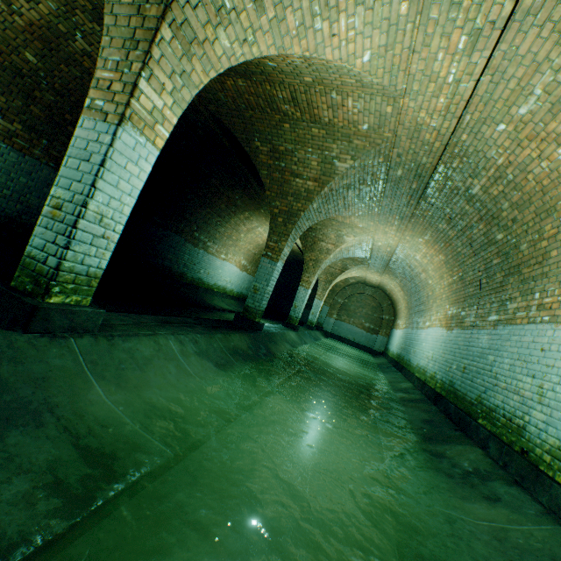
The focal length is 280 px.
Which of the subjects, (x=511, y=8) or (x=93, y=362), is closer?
(x=93, y=362)

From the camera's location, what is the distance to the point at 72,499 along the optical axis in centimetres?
137

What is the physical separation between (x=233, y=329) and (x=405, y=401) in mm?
4366

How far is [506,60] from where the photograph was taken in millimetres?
3143

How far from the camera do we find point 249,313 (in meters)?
7.09

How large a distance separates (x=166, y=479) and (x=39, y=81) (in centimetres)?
738

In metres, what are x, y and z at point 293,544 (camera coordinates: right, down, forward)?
(0.08, 1.66, 1.76)

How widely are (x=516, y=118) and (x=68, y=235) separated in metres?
5.21

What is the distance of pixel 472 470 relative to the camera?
3354mm

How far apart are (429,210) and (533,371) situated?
4.35 m

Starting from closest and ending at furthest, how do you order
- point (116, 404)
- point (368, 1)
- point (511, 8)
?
point (116, 404) < point (511, 8) < point (368, 1)

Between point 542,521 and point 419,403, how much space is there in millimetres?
4138

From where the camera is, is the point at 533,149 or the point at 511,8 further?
the point at 533,149

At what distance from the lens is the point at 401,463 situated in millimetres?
3279

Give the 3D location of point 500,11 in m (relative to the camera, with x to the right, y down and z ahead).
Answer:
(2.11, -2.58, 2.70)

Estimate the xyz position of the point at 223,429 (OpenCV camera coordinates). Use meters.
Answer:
(-0.57, 1.47, 2.78)

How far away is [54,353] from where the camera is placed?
2.15 m

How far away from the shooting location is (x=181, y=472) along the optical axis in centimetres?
201

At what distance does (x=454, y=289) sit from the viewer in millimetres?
7656

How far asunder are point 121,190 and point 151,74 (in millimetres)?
1015

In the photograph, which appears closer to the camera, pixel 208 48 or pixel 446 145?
pixel 208 48

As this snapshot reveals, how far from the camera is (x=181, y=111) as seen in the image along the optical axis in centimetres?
281

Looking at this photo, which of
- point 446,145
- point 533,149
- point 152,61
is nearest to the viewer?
point 152,61
